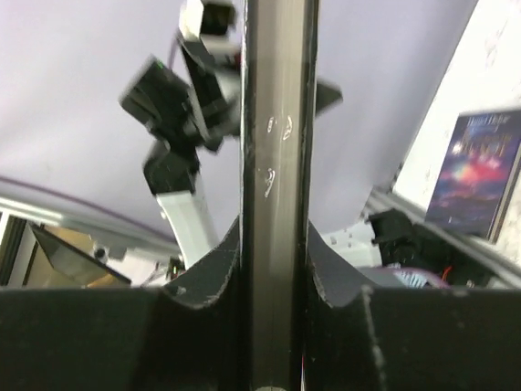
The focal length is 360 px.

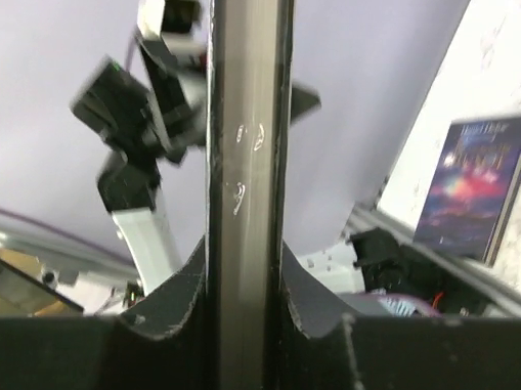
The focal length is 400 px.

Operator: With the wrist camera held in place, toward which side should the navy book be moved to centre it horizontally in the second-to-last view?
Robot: Left.
